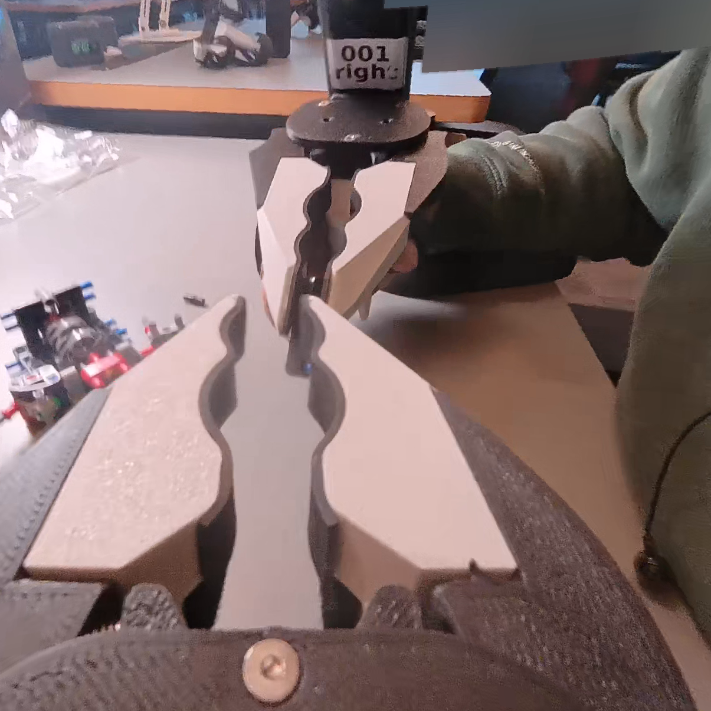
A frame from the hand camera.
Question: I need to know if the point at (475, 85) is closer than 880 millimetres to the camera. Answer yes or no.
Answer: yes

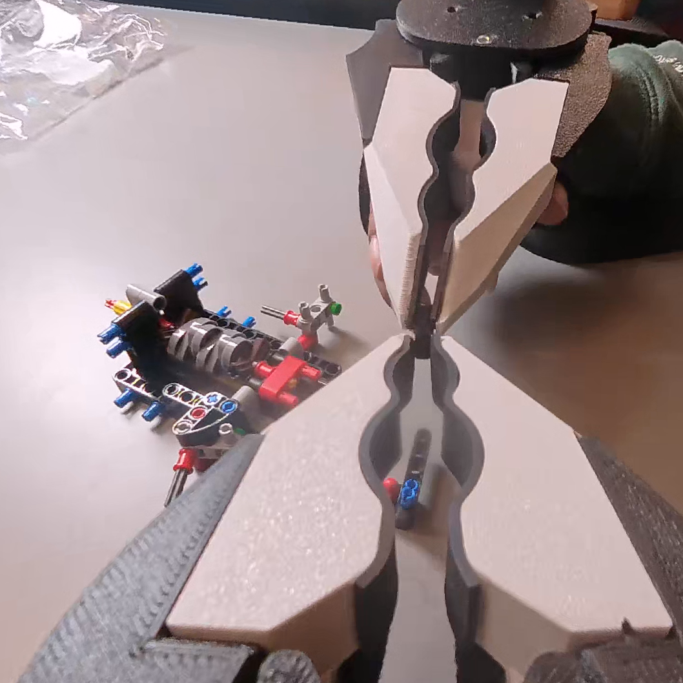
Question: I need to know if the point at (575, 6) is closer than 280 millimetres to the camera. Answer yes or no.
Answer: yes

